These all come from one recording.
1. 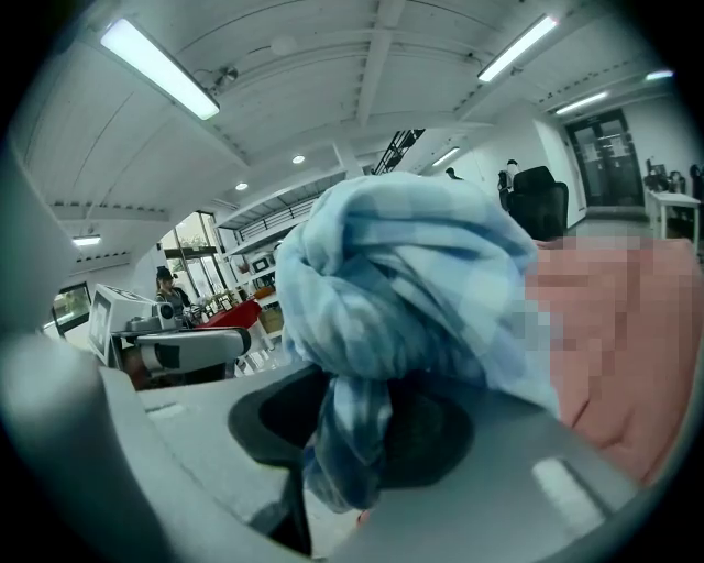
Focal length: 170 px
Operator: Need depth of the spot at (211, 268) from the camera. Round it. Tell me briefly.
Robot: Roughly 5.2 metres from the viewpoint.
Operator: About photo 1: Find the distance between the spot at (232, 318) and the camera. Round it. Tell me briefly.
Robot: Approximately 1.6 metres.
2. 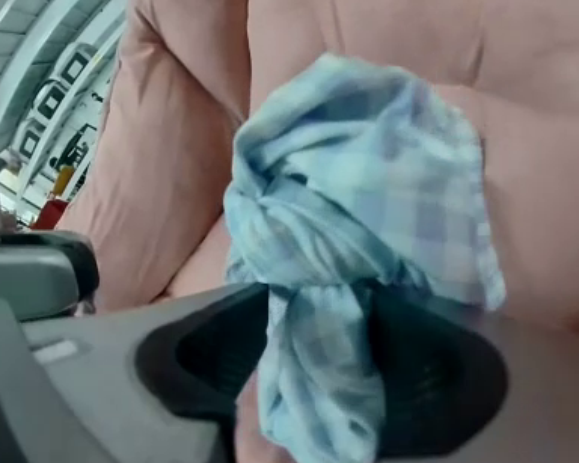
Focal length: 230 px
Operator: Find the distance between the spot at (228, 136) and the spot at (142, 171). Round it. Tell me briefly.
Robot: Close to 0.1 metres.
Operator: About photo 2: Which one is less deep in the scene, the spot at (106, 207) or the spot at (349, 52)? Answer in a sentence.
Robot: It looks like the spot at (349, 52) is nearer.
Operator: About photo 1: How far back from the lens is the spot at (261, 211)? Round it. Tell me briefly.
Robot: Estimated at 2.2 metres.
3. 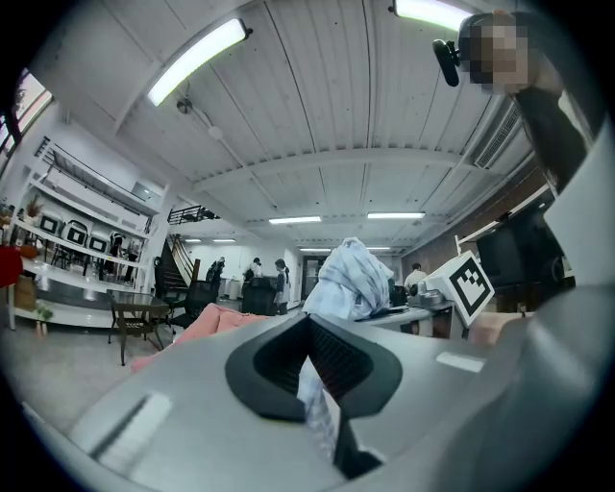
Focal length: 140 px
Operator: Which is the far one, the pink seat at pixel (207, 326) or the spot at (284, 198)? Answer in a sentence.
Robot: The farther one is the spot at (284, 198).
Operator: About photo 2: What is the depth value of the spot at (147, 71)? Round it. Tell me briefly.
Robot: Maybe 0.2 metres.
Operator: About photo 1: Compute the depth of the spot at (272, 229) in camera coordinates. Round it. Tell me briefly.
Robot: Roughly 2.0 metres.
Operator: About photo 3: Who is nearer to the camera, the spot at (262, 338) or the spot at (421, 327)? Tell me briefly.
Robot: the spot at (262, 338)
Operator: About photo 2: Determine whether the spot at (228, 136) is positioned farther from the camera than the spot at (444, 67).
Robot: Yes
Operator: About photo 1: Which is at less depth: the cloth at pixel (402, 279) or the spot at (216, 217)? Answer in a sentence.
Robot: The cloth at pixel (402, 279) is closer to the camera.
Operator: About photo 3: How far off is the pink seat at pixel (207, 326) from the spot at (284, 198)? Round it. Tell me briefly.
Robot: About 2.9 metres, straight-line.
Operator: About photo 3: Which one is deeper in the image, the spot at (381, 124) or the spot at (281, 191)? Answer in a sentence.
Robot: I think the spot at (281, 191).
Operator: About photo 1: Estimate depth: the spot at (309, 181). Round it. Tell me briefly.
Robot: Looks like 1.9 metres.
